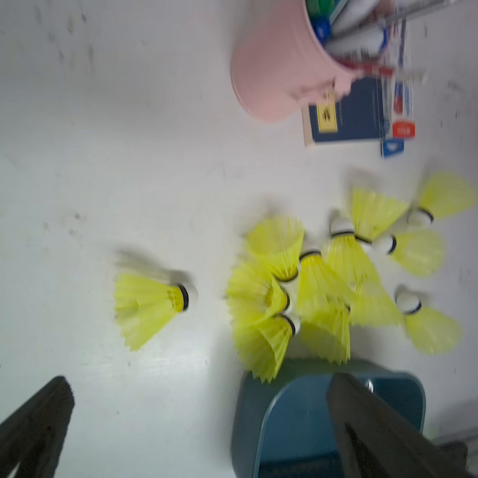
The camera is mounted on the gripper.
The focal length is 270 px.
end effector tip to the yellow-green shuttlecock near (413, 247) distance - 39.5 centimeters
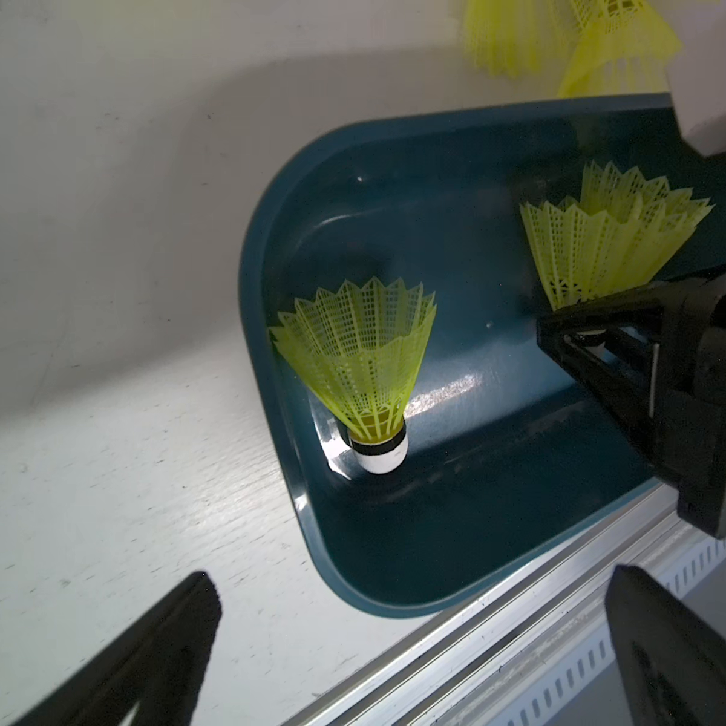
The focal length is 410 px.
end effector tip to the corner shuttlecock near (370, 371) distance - 6.9 centimeters
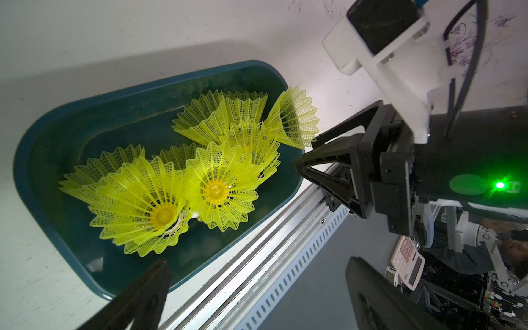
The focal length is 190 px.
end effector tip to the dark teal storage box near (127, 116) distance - 18.6 centimeters
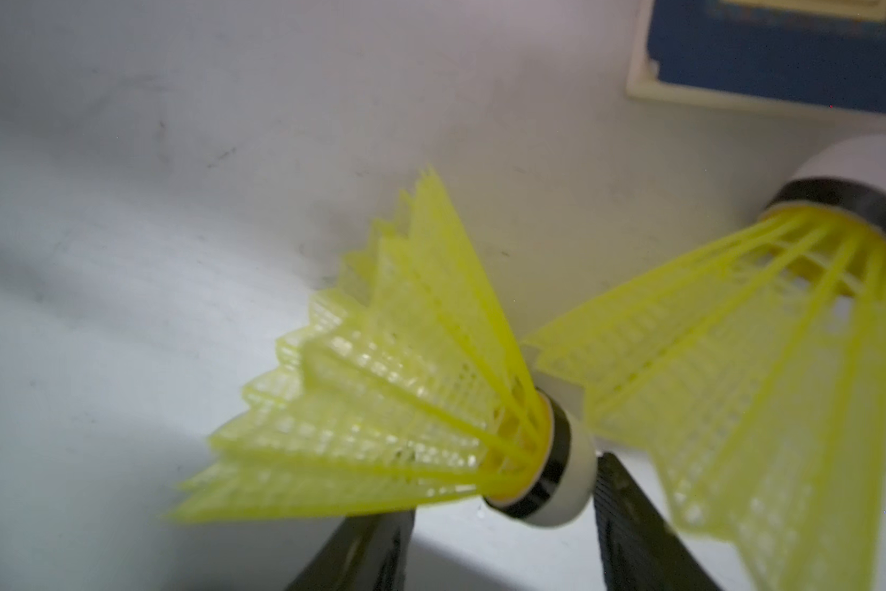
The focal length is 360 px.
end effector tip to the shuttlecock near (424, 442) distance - 3.4 centimeters
